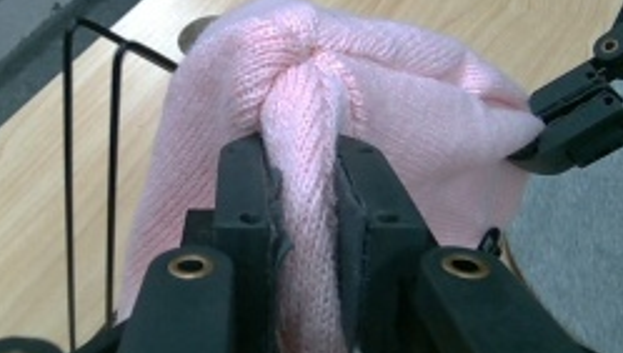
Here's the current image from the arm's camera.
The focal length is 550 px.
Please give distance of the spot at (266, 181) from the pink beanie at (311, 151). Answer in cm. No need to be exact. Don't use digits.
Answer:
One centimetre
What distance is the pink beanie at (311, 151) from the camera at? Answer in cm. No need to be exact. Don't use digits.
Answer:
Ten centimetres
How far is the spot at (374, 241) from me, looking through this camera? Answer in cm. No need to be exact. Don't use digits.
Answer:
Eight centimetres
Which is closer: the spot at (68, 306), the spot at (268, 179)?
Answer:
The spot at (268, 179)
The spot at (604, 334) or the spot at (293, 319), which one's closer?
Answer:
The spot at (293, 319)
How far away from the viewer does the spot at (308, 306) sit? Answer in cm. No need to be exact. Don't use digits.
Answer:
Nine centimetres
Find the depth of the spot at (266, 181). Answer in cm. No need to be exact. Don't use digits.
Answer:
Nine centimetres
